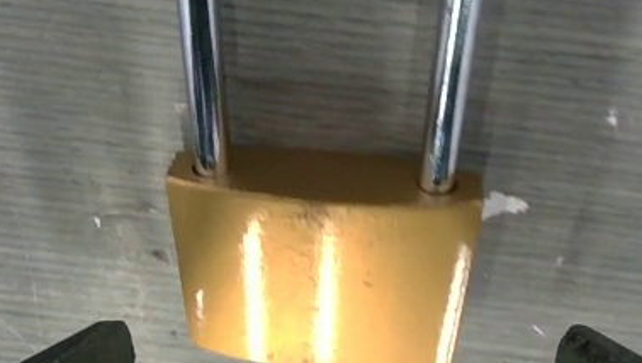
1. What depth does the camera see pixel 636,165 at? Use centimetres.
13.4 cm
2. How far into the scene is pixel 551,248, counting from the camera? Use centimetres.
14.8 cm
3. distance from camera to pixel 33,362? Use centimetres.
11.9 cm
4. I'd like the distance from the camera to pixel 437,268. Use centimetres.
13.6 cm
